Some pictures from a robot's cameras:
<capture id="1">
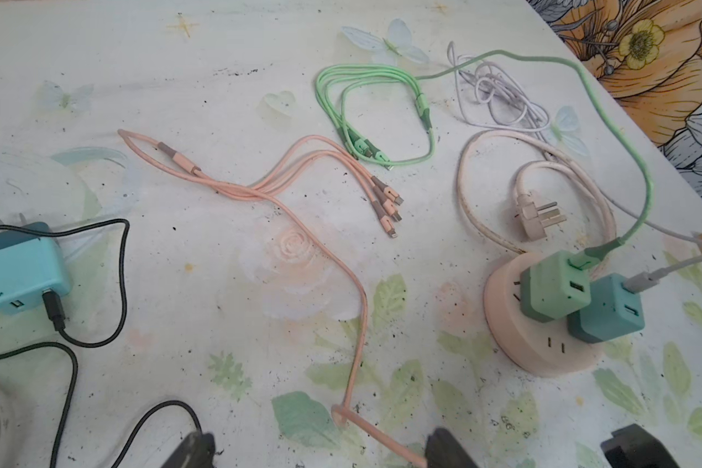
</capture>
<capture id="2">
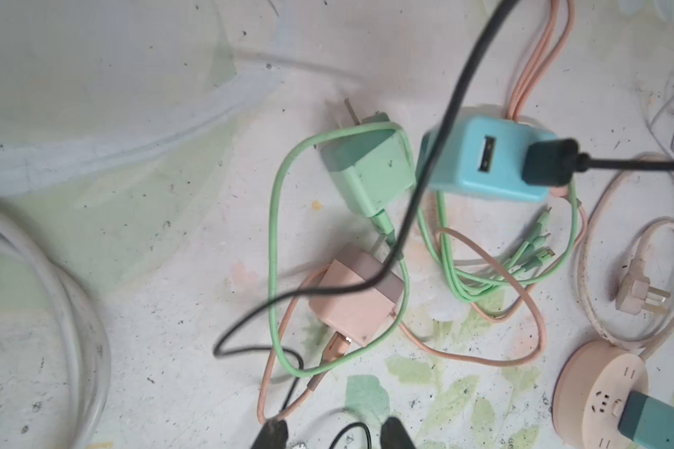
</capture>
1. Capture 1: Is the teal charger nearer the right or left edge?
Left.
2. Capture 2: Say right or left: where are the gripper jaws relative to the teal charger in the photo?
Left.
